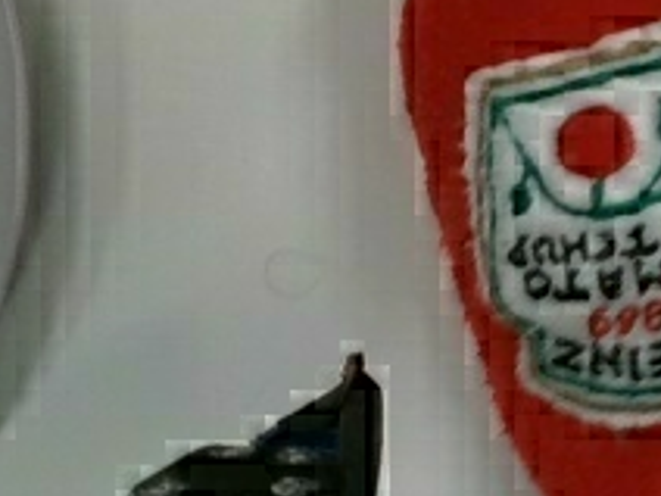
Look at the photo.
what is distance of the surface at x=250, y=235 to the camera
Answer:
Around 197 millimetres
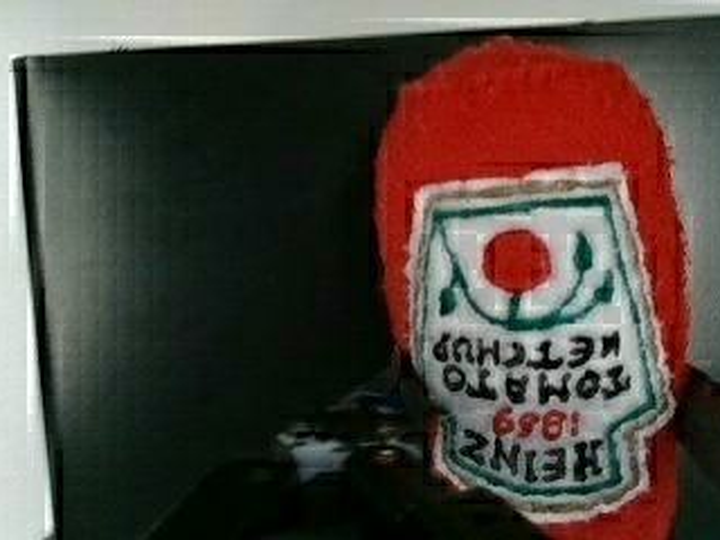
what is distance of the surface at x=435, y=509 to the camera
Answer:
Around 87 millimetres
